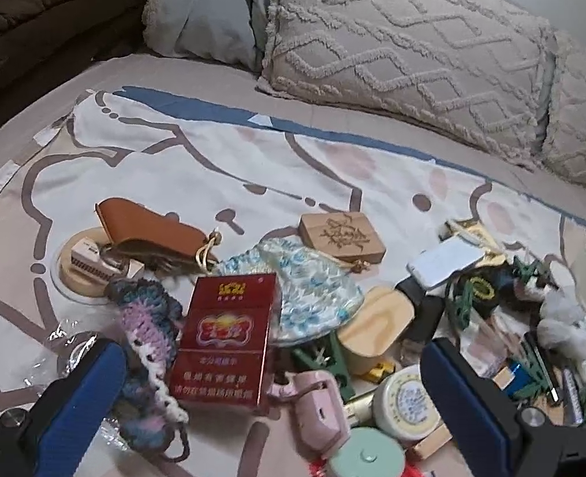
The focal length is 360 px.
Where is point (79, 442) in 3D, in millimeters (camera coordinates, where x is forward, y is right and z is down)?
(69, -55, 53)

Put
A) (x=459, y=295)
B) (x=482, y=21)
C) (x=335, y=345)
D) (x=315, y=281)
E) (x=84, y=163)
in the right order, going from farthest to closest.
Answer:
(x=482, y=21), (x=84, y=163), (x=459, y=295), (x=315, y=281), (x=335, y=345)

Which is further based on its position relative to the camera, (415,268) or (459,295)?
(415,268)

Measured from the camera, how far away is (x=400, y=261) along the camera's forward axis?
0.346 meters

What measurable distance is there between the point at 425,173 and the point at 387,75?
31.1 cm

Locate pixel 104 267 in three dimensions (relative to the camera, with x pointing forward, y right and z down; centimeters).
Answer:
(21.5, -12.7, 2.0)

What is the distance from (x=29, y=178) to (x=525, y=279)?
0.495 meters

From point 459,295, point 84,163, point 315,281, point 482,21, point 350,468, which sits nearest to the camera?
point 350,468

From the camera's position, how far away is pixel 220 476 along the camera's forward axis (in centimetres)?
16.8

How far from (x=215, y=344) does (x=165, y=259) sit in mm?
89

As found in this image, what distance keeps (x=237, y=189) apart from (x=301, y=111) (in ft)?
1.077

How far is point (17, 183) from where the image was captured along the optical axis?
10.17 inches

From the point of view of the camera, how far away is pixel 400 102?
2.172ft

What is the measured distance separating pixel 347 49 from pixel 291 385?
2.003ft

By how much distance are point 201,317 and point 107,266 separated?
76mm

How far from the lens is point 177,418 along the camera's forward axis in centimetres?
14.6

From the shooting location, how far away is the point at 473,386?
0.264 feet

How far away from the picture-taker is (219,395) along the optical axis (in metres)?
0.172

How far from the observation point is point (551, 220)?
17.12 inches

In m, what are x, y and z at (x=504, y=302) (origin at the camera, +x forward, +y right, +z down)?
(0.329, 0.228, 0.067)

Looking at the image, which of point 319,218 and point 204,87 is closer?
point 319,218

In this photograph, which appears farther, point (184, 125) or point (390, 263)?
point (184, 125)

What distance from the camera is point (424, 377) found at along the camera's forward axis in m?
0.106
